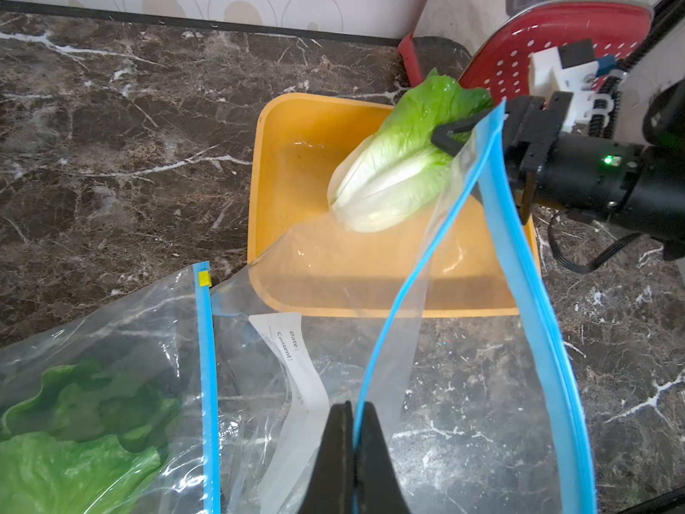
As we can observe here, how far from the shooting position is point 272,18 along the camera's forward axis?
0.47 metres

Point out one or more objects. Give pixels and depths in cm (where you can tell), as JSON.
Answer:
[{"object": "cabbage", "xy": [387, 178], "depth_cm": 27.2}, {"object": "zipper bag", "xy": [532, 307]}]

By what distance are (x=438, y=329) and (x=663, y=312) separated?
16.62 inches

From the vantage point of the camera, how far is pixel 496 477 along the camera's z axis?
0.35 m

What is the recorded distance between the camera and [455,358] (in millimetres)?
381

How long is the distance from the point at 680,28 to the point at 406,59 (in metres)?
0.55

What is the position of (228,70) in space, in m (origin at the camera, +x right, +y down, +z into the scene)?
(-0.164, -0.251, 0.419)

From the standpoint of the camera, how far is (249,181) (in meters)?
0.38

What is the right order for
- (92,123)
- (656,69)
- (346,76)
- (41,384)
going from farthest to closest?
(656,69)
(346,76)
(92,123)
(41,384)

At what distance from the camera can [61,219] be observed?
333mm

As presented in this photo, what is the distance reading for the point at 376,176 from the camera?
0.27 meters

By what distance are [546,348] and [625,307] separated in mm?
538

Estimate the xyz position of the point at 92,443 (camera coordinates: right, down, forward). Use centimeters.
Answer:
(-17.5, 12.3, 20.7)

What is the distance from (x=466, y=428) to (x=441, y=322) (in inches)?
4.95

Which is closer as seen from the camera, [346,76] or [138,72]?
[138,72]

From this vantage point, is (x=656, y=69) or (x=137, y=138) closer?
(x=137, y=138)

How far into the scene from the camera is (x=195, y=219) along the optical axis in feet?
1.18

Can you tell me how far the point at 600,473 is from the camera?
1.253 feet
